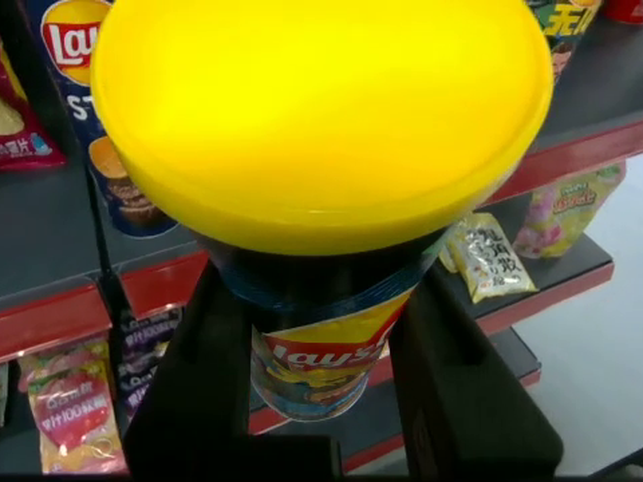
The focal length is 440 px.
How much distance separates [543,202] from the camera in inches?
32.50

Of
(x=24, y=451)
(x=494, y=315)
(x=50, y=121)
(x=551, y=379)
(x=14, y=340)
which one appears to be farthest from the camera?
(x=551, y=379)

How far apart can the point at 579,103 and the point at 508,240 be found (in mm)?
441

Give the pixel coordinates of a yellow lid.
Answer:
(322, 114)

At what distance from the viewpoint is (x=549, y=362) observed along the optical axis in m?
1.312

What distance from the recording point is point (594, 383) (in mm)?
1299

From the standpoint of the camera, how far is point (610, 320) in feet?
4.699

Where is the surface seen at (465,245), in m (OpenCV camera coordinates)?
(0.280, 0.010, 0.884)

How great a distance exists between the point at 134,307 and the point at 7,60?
0.281 metres

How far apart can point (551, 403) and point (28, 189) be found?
1331 millimetres

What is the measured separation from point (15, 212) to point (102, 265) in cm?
10.8

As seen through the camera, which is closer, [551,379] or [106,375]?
[106,375]

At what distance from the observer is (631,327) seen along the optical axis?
4.699 feet

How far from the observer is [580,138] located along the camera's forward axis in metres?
0.466

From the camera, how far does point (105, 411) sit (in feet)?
2.024

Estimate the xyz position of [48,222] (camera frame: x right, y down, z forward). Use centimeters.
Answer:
(-23.4, -1.6, 35.6)

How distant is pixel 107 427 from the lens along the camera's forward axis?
610 millimetres

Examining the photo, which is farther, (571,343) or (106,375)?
(571,343)
